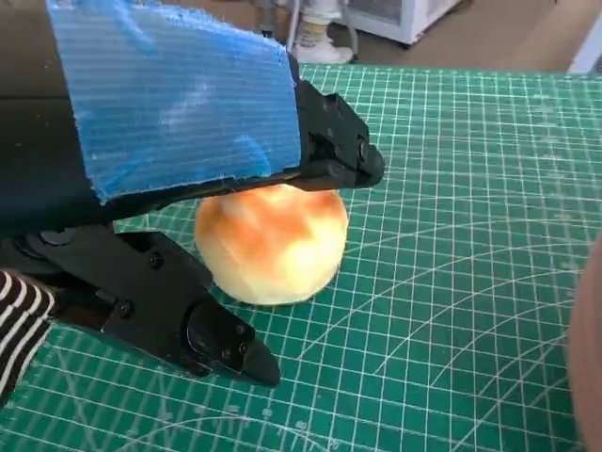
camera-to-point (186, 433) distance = 16.3 centimetres
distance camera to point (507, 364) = 16.7 centimetres
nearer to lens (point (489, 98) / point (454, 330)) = point (454, 330)
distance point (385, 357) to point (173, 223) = 14.6 centimetres
